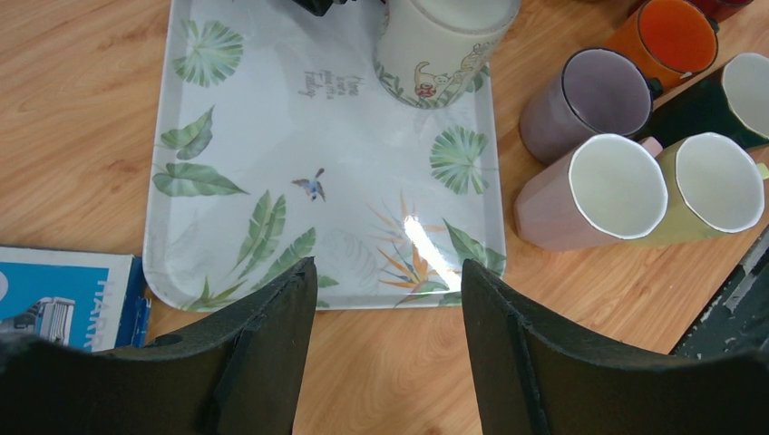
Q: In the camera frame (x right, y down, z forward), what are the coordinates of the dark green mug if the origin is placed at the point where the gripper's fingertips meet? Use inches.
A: (11.2, -4.6, 7.2)
